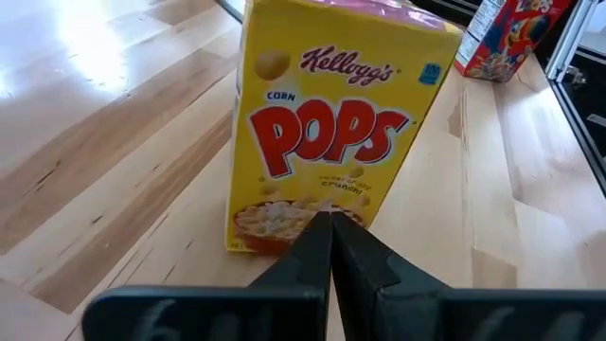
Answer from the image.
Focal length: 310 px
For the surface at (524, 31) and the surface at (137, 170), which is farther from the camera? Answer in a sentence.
Of the surface at (524, 31) and the surface at (137, 170), the one farther from the camera is the surface at (524, 31).
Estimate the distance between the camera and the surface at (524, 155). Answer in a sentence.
The range from the camera to the surface at (524, 155) is 300 mm.
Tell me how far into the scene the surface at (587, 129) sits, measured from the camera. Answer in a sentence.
The surface at (587, 129) lies at roughly 370 mm from the camera.
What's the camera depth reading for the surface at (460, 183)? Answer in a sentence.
The surface at (460, 183) appears at a camera distance of 249 mm.
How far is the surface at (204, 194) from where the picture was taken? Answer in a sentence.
The surface at (204, 194) lies at roughly 185 mm from the camera.
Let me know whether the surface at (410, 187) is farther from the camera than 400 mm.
no
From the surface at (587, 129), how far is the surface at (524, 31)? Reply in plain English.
Straight-line distance, the surface at (587, 129) to the surface at (524, 31): 143 mm.
